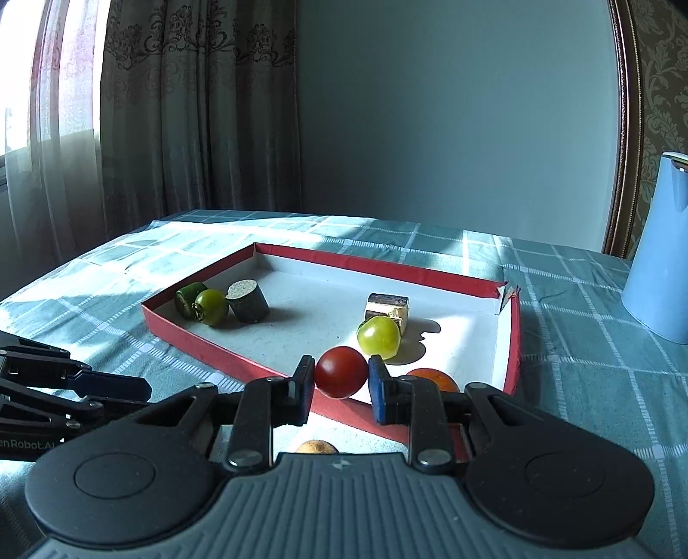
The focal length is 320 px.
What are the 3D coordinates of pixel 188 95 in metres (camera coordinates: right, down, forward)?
(-0.479, -0.602, 0.804)

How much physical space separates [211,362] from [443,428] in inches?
8.52

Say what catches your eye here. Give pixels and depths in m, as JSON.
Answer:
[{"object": "red tray", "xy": [511, 339], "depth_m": 0.234}, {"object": "red tomato", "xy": [341, 372], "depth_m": 0.133}]

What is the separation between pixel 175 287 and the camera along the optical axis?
1.007 feet

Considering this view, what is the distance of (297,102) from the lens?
1.22m

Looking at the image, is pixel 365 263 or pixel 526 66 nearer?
pixel 365 263

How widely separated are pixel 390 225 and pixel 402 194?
60.1 centimetres

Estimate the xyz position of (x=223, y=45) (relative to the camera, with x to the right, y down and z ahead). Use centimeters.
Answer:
(-39.7, -81.7, 81.6)

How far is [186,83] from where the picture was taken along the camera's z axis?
2.540ft

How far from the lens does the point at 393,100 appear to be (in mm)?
1007

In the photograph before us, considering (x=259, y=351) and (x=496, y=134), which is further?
(x=496, y=134)

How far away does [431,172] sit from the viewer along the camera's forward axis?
1.04 m

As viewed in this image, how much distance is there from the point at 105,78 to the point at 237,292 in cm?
88.6

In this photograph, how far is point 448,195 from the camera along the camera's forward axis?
1.04m

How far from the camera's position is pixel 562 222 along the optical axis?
833 mm

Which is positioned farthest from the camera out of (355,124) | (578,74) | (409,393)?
(355,124)

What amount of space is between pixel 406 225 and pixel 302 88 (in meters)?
0.98

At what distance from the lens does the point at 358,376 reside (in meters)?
0.13
